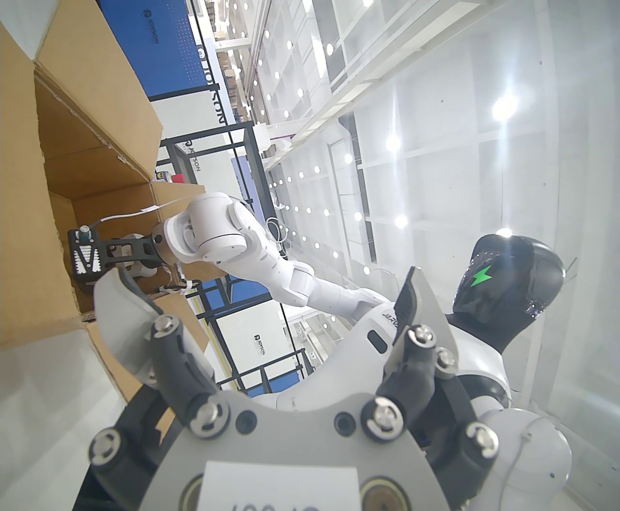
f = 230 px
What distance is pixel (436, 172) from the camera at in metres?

Approximately 3.34 m.

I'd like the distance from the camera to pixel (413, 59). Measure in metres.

Close to 3.01 m.

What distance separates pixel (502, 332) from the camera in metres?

That's 0.47 m.

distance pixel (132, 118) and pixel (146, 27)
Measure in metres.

My estimate is 3.22 m.

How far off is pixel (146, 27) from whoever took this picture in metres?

About 2.22 m.

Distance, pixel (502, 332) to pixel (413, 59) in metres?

The distance is about 4.04 m.

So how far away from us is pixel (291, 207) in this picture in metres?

Roughly 7.58 m.

